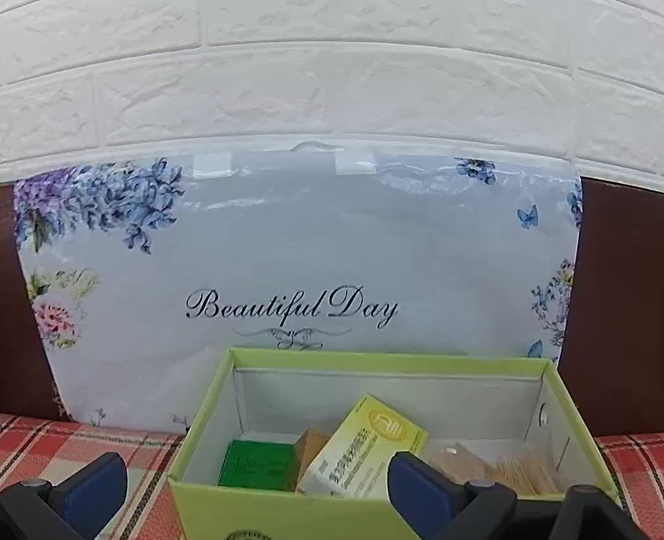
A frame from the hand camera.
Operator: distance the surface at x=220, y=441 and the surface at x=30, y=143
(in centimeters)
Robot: 31.9 cm
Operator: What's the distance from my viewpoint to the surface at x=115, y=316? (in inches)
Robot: 15.2 in
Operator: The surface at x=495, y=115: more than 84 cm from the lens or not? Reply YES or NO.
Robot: NO
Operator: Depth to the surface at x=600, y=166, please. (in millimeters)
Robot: 365 mm
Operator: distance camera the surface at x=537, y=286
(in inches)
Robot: 14.7 in
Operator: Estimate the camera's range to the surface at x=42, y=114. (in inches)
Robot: 14.0 in
